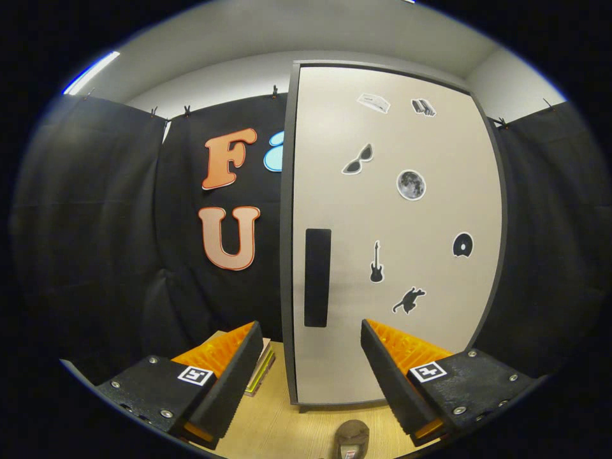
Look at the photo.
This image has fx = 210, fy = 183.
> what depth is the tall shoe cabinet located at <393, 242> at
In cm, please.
25.5
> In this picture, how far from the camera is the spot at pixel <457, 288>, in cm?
24.7
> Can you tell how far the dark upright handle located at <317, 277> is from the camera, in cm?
23.6
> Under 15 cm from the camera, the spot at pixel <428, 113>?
No
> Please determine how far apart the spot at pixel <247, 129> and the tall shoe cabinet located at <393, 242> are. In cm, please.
85.7
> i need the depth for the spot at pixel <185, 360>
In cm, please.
7.5
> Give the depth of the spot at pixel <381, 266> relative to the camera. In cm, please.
25.7
